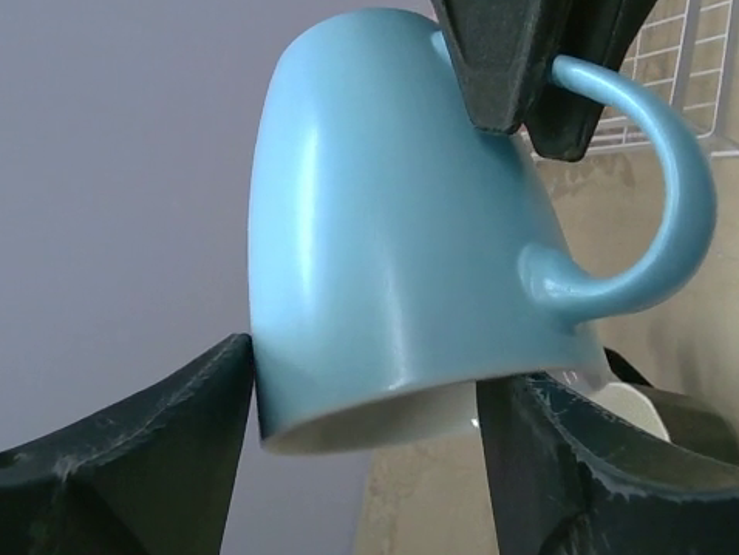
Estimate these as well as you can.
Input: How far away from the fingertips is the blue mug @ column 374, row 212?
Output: 43 millimeters.
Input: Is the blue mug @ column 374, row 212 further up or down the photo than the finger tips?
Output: Up.
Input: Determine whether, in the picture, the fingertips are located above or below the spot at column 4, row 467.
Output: Above.
